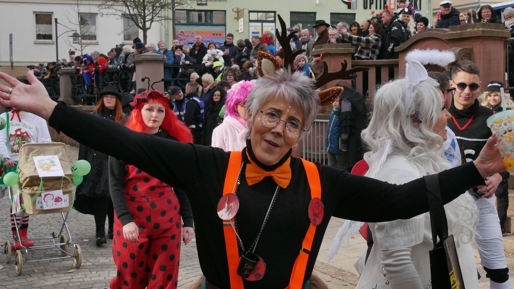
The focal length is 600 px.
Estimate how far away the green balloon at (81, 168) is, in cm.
677.3
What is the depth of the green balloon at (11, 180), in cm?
661.3
